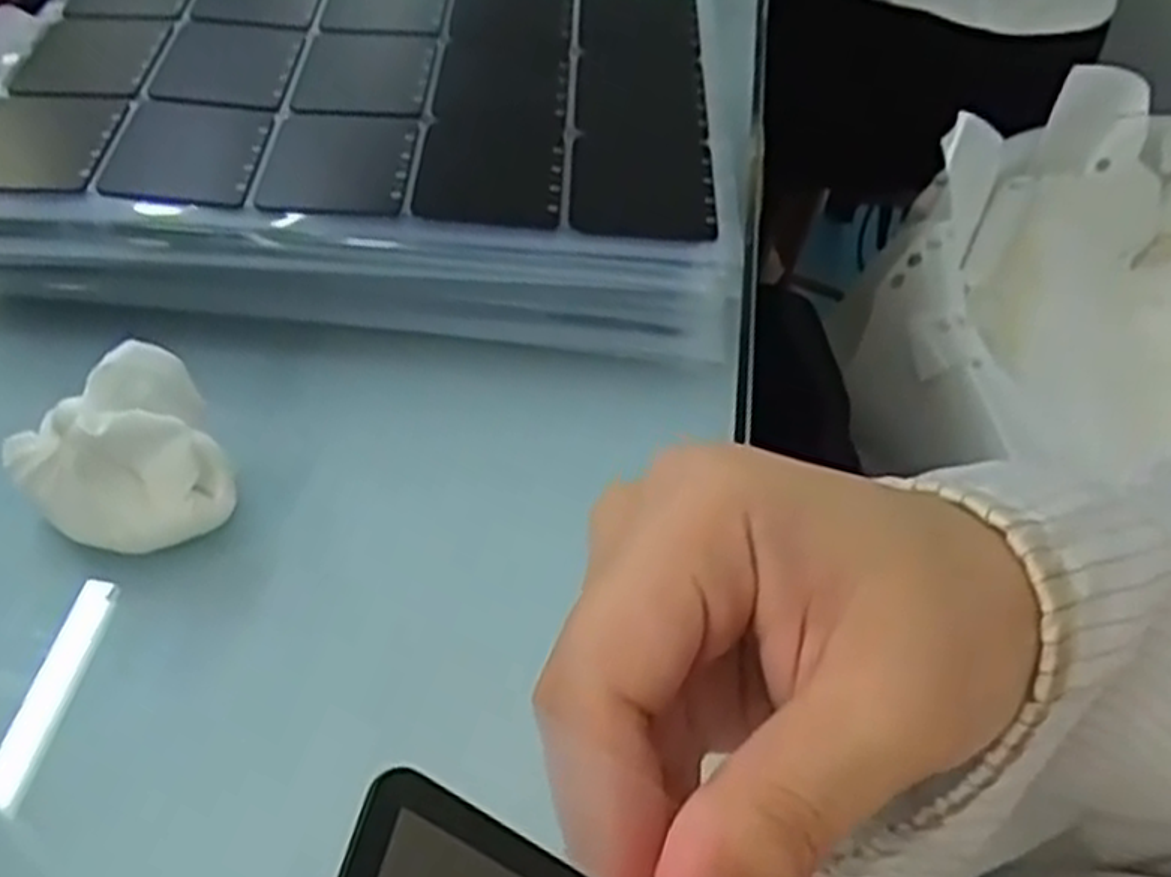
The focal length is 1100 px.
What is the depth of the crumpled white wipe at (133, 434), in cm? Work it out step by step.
Edges: (41, 517), (197, 388)
Real size: about 5.8 cm
Size in pixels = sqrt((197 - 41)^2 + (517 - 388)^2) = 202 px
Distance = focal length * real size / size in pixels = 1100 * 5.8 / 202 = 31.6 cm
